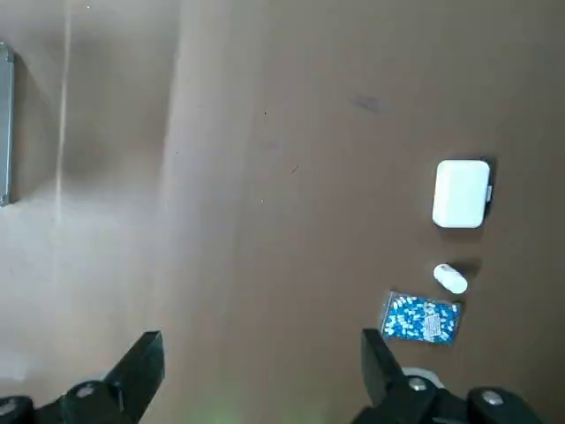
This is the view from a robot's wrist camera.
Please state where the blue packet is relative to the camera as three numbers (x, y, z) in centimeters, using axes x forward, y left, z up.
(61.1, -24.3, -18.8)
